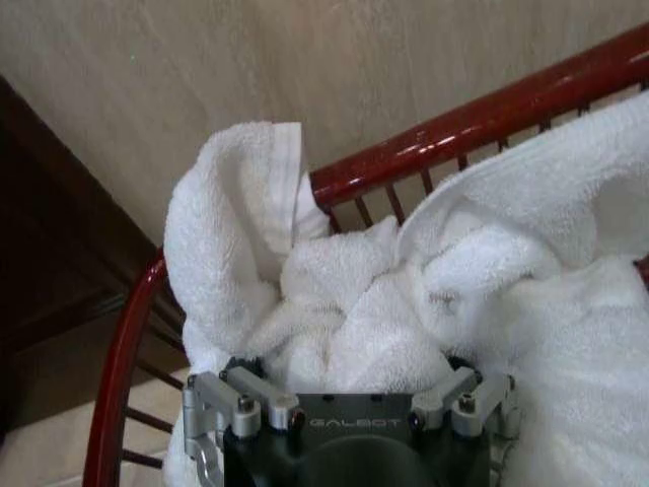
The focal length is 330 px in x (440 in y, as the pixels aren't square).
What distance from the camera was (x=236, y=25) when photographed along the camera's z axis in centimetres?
27.5

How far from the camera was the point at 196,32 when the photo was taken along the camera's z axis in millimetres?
274

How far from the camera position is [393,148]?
0.18 metres

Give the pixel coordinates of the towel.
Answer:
(406, 316)

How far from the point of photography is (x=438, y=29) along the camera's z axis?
0.938ft

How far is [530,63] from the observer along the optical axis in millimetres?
287

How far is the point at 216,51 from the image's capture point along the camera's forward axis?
28.2 cm

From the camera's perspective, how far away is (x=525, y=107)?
0.508 ft
